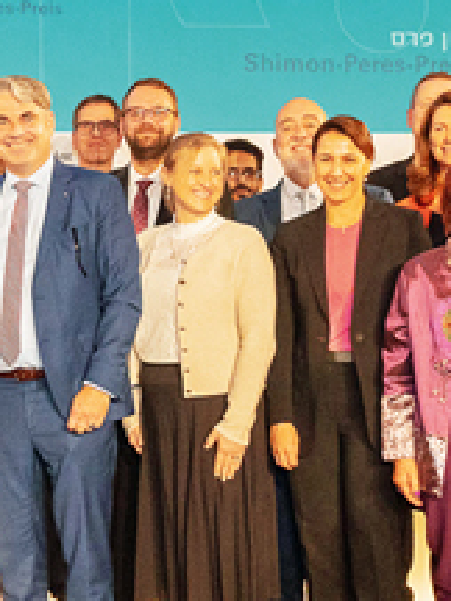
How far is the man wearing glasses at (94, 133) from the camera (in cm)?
504.7
